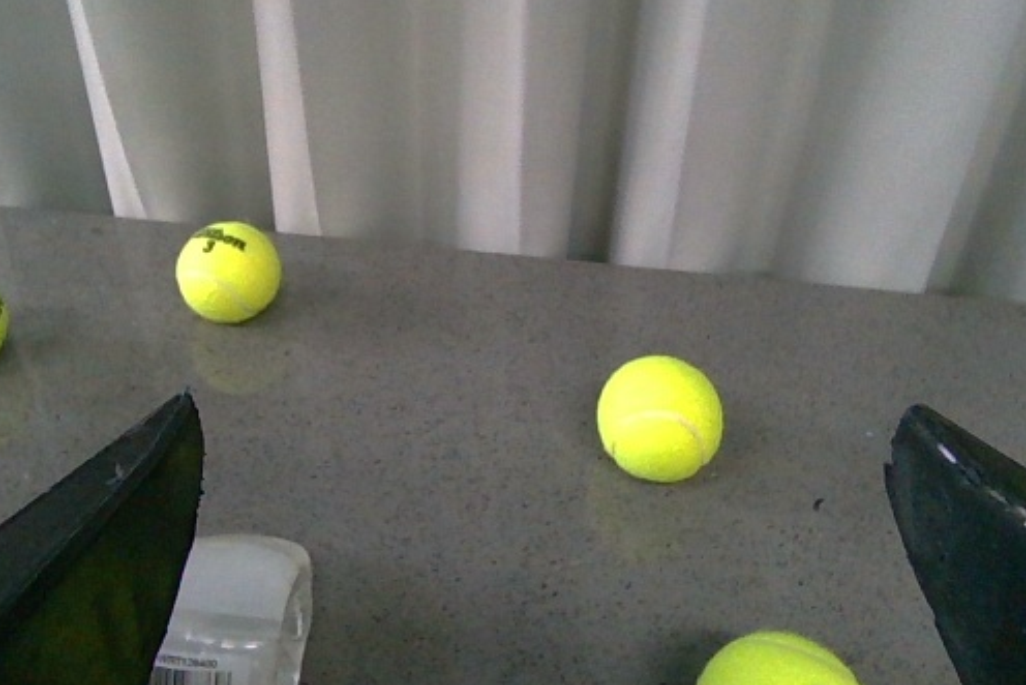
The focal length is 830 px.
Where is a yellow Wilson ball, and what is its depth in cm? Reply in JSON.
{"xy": [226, 270], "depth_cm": 54.9}
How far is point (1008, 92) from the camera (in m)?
0.57
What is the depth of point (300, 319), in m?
0.59
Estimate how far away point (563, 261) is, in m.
0.67
